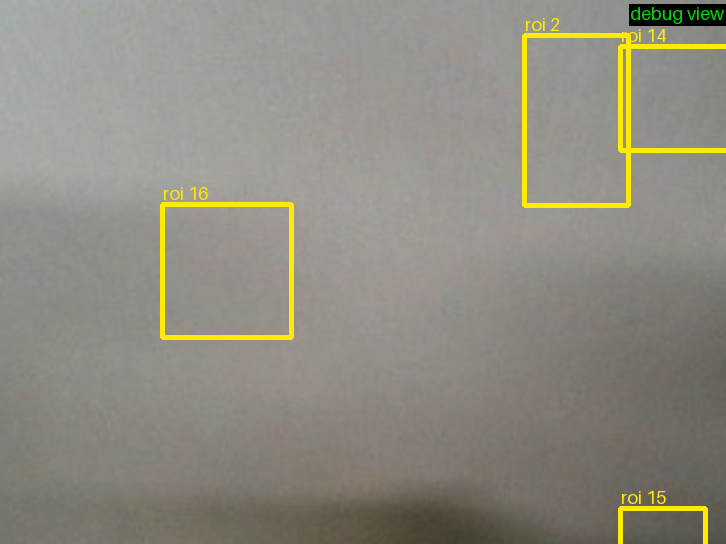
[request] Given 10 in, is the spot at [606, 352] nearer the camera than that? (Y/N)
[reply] Y
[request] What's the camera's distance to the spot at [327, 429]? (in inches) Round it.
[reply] 9 in
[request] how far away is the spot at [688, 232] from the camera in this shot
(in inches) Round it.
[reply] 8 in
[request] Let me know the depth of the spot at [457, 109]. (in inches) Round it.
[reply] 8 in
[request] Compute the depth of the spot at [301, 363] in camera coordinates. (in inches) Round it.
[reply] 9 in
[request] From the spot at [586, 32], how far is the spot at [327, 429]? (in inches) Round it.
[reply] 4 in
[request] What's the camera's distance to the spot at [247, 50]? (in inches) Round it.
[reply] 8 in
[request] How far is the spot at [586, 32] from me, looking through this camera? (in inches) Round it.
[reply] 8 in
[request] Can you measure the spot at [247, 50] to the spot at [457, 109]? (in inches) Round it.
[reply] 2 in
